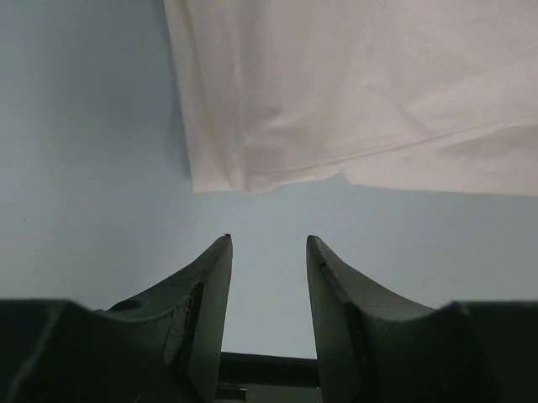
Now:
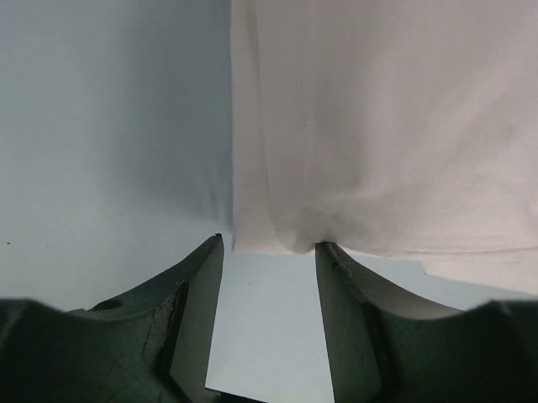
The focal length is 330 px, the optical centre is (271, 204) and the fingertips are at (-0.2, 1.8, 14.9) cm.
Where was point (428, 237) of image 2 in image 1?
[341, 146]
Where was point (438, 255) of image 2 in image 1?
[353, 160]
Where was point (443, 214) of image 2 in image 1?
[346, 125]
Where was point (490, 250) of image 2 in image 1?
[388, 149]
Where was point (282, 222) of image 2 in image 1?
[229, 162]
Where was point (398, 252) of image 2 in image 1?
[324, 165]
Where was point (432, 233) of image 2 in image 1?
[343, 143]
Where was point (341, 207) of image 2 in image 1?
[271, 136]
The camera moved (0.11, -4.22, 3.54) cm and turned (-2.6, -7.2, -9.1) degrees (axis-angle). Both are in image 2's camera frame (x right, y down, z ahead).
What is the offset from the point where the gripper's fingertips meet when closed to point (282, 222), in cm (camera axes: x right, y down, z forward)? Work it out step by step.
In image 1: (229, 162)
Lens distortion: small
Without the rotation = (229, 162) rotated by (2.6, 7.2, 9.1) degrees = (279, 144)
Disparity in y = 144 - 222 = -78 px
Pixels from centre = 144 - 204 = -60 px
Depth = (focal length * move down - pixels from centre * move ahead) / disparity = (330 * (-4.22) - (-60) * 3.54) / (-78) = (-1392.6 - (-212.4)) / (-78) = -1180.2 / (-78) = 15.1 cm
Right of the camera = (x - centre x) * depth / focal length = (282 - 271) * 15.1 / 330 = 0.5 cm
Down from the camera = (y - centre y) * depth / focal length = (222 - 204) * 15.1 / 330 = 0.8 cm
Offset = (right, down, depth) - fingertips = (0.5, 0.8, 15.1) - (-0.2, 1.8, 14.9) = (0.7, -1.0, 0.2) cm
Would closing now pinch that exact spot? maybe
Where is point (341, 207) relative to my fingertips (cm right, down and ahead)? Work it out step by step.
In image 1: (271, 136)
Lens distortion: small
Without the rotation = (271, 136) rotated by (2.6, 7.2, 9.1) degrees = (325, 124)
Disparity in y = 124 - 207 = -83 px
Pixels from centre = 124 - 204 = -80 px
Depth = (focal length * move down - pixels from centre * move ahead) / disparity = (330 * (-4.22) - (-80) * 3.54) / (-83) = (-1392.6 - (-283.2)) / (-83) = -1109.4 / (-83) = 13.4 cm
Right of the camera = (x - centre x) * depth / focal length = (341 - 271) * 13.4 / 330 = 2.8 cm
Down from the camera = (y - centre y) * depth / focal length = (207 - 204) * 13.4 / 330 = 0.1 cm
Offset = (right, down, depth) - fingertips = (2.8, 0.1, 13.4) - (-0.2, 1.8, 14.9) = (3.0, -1.7, -1.5) cm
Would closing now pinch that exact spot? no
